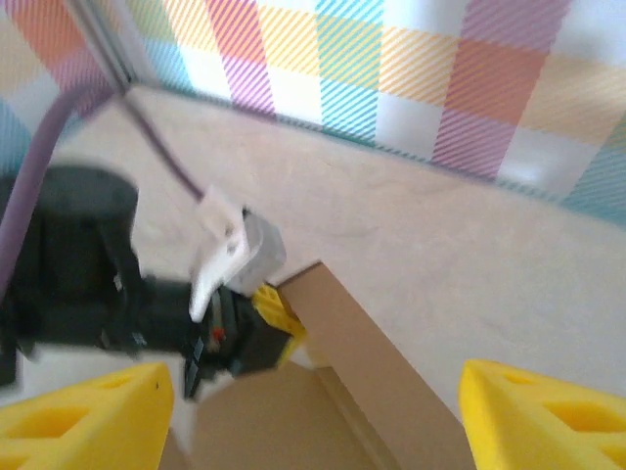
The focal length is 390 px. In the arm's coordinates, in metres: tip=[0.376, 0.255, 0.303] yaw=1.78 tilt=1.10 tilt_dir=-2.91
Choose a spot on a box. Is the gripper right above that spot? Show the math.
Box: at (392, 421)
Spot straight below the gripper: below the image
Offset right in the image ≈ 0.038 m
Offset up in the image ≈ 0.019 m
Image right, in the arm's axes = (cos(yaw), sin(yaw)) = (cos(1.78), sin(1.78)) = (-0.208, 0.978)
Image up, in the arm's axes = (-sin(yaw), cos(yaw)) = (-0.978, -0.208)
Move = offset right · image right + offset up · image up = 0.038 · (-0.208, 0.978) + 0.019 · (-0.978, -0.208) = (-0.026, 0.033) m
Target = tip + move = (0.376, 0.255) + (-0.026, 0.033) = (0.350, 0.288) m
Distance to move = √((-0.026)² + 0.033²) = 0.042 m
Lined up (within 0.02 m)? 0.042 ≥ 0.02, so no
